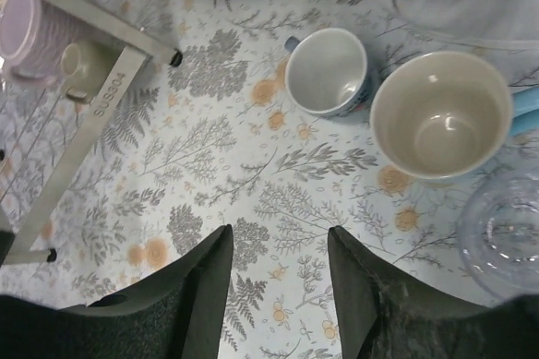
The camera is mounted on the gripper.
How far in front of the tool tip does the lilac mug sit along the gripper's pointing direction, ignoring sideways offset? A rough figure will do.
Answer: ~309 mm
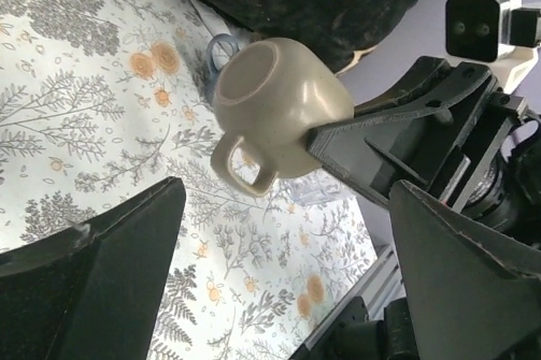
How far in front of the tool tip does the cup located at (275, 92) sit along the gripper's pointing direction, ignoring sideways offset? A rough figure will do.
Answer: ~61 mm
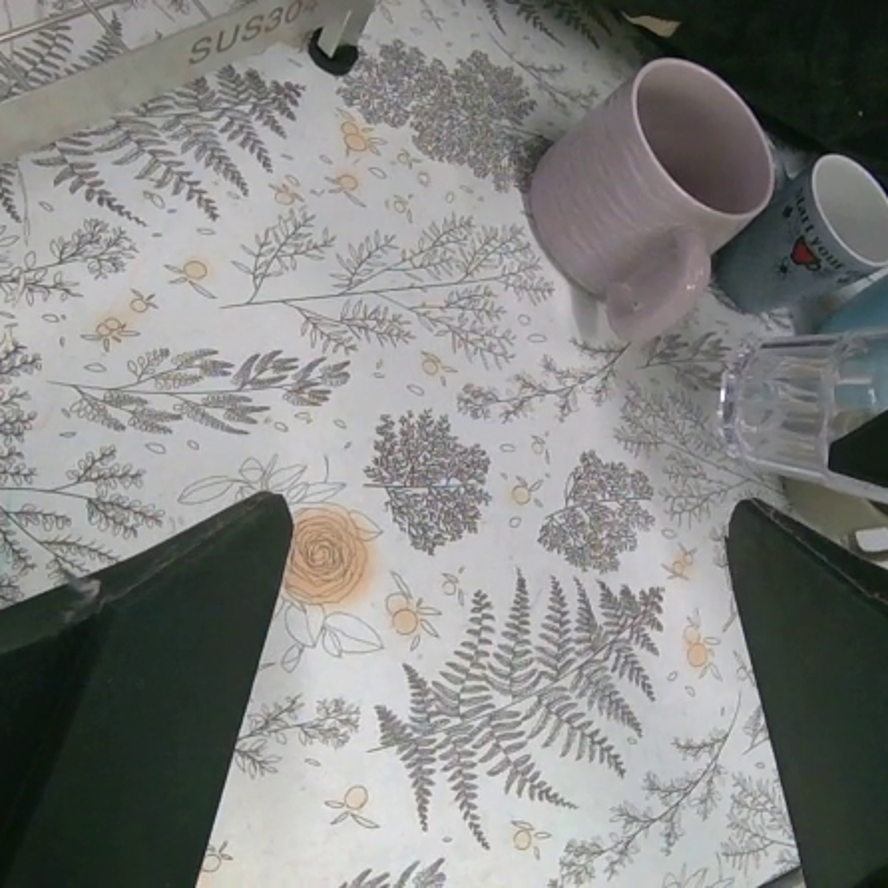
How far in front of the tool tip does the lilac-pink mug sit along the gripper's pointing direction, ignoring sideways offset? A rough figure will do.
Answer: ~227 mm
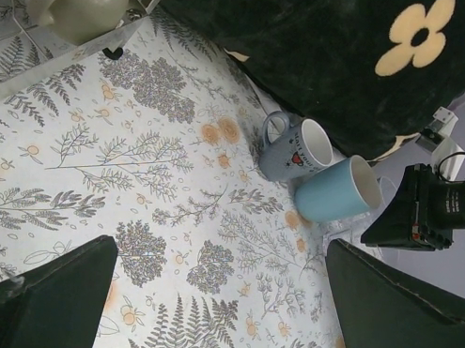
How far in front of the tool tip does the cup located at (302, 151) sit along the gripper's pointing direction, ignoring sideways offset? A rough figure will do.
Answer: ~264 mm
